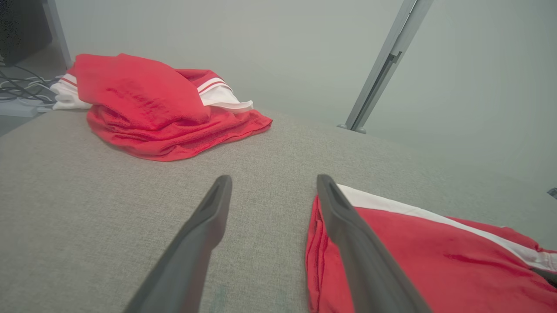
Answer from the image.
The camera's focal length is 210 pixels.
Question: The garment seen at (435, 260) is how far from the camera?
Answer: 8.1in.

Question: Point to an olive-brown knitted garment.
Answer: No olive-brown knitted garment in this image.

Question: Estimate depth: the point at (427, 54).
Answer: 23.8in.

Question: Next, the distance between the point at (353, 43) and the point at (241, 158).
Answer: 20.6in.

